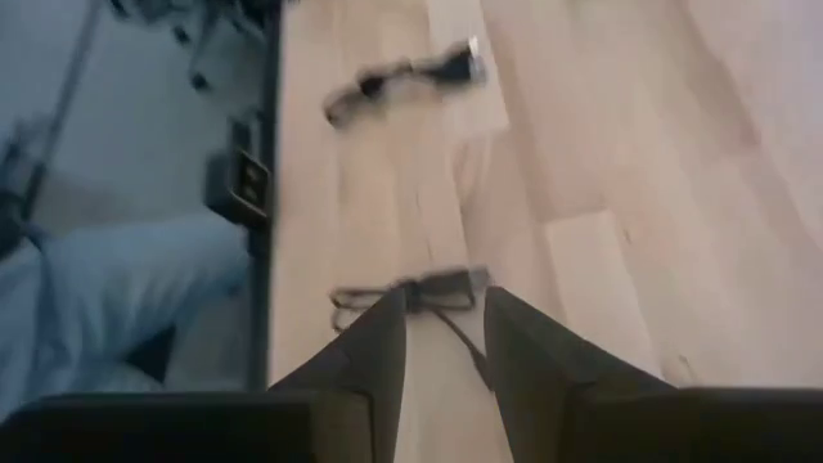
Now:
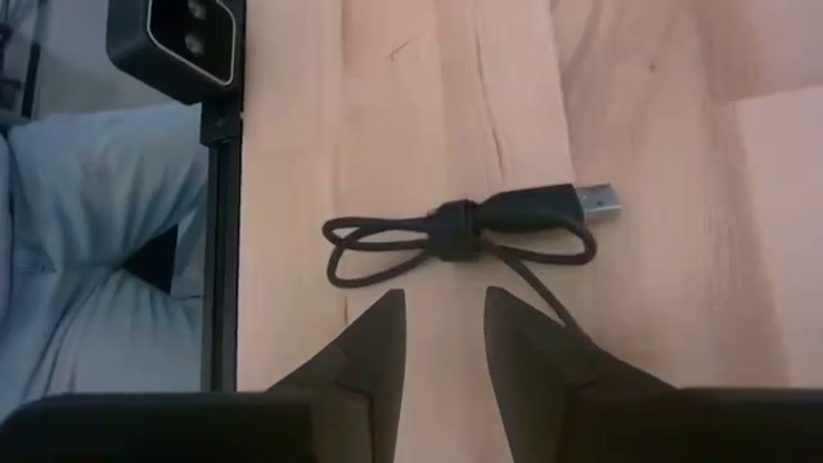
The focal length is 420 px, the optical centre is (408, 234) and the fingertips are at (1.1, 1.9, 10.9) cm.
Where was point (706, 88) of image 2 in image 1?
[531, 215]
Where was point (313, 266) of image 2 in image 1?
[319, 319]
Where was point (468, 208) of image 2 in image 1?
[411, 280]
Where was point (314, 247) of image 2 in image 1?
[320, 308]
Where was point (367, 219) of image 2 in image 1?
[355, 288]
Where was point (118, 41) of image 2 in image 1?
[214, 193]
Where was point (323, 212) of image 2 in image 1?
[327, 286]
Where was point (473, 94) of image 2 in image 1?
[414, 217]
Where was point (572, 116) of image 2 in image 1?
[467, 230]
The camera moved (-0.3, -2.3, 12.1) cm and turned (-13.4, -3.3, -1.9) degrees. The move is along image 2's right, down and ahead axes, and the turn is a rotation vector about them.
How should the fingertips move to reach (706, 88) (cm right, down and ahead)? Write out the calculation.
Match in image 1: (531, 215)
Lens distortion: small
Without the rotation = (531, 215) rotated by (13.4, 3.3, 1.9) degrees = (565, 117)
Disparity in x = 565 − 706 = -141 px
Pixels from centre = 565 − 408 = 157 px
Depth = (focal length × move right − pixels from centre × move ahead) ÷ disparity = (420 × (-0.3) − 157 × 12.1) ÷ (-141) = (-126 − 1899.7) ÷ (-141) = -2025.7 ÷ (-141) = 14.4 cm
Right of the camera ≈ 10.4 cm
Down from the camera ≈ -5.1 cm
From the fingertips = (right, down, depth) − fingertips = (10.4, -5.1, 14.4) − (1.1, 1.9, 10.9) = (9.3, -7.0, 3.5) cm
Between the fingers? no
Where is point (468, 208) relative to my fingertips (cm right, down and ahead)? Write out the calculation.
Match in image 1: (411, 280)
Lens distortion: small
Without the rotation = (411, 280) rotated by (13.4, 3.3, 1.9) degrees = (435, 182)
Disparity in x = 435 − 468 = -33 px
Pixels from centre = 435 − 408 = 27 px
Depth = (focal length × move right − pixels from centre × move ahead) ÷ disparity = (420 × (-0.3) − 27 × 12.1) ÷ (-33) = (-126 − 326.7) ÷ (-33) = -452.7 ÷ (-33) = 13.7 cm
Right of the camera = (x − centre x) × depth ÷ focal length = (468 − 408) × 13.7 ÷ 420 = 2.0 cm
Down from the camera = (y − centre y) × depth ÷ focal length = (208 − 234) × 13.7 ÷ 420 = -0.8 cm
From the fingertips = (right, down, depth) − fingertips = (2.0, -0.8, 13.7) − (1.1, 1.9, 10.9) = (0.9, -2.7, 2.8) cm
Between the fingers? no
